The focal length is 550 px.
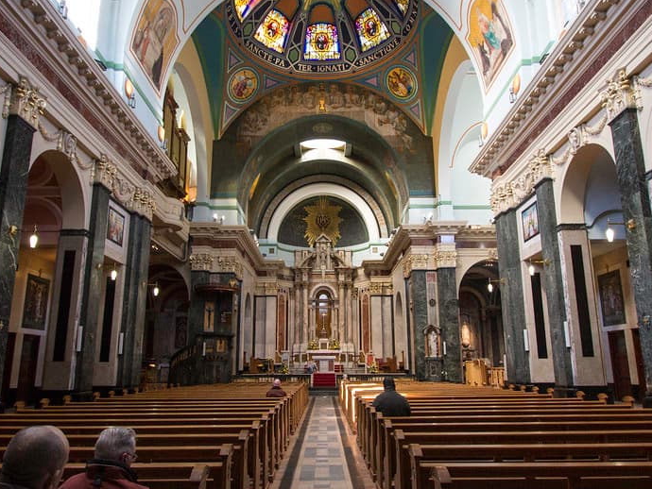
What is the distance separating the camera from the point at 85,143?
10.8 meters

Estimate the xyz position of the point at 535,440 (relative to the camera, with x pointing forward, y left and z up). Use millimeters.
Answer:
(4551, -1705, -1594)

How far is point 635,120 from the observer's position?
8.08 m

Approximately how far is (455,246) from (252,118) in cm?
1013

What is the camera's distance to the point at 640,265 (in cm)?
792

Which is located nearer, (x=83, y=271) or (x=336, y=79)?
(x=83, y=271)

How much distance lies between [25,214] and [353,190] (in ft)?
67.3

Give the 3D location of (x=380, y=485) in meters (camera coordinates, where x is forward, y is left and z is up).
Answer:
(5.70, -0.55, -2.46)

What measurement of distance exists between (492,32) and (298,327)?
22.1 meters

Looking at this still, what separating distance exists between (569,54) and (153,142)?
31.4ft

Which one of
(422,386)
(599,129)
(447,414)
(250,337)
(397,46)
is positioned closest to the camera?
(447,414)

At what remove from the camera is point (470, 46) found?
48.9 feet

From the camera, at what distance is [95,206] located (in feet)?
37.3

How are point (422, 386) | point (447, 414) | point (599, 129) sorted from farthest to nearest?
point (422, 386), point (599, 129), point (447, 414)

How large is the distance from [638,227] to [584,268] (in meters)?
2.88

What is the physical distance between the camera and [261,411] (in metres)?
6.89

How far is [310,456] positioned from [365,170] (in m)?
21.6

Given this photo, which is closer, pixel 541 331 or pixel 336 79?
pixel 541 331

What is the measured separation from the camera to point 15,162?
27.1 ft

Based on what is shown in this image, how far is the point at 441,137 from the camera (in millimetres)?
22385

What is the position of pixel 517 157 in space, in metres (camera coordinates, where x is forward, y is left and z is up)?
(13.08, -4.57, 2.10)

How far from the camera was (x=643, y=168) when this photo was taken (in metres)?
7.91

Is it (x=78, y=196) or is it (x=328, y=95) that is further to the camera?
(x=328, y=95)
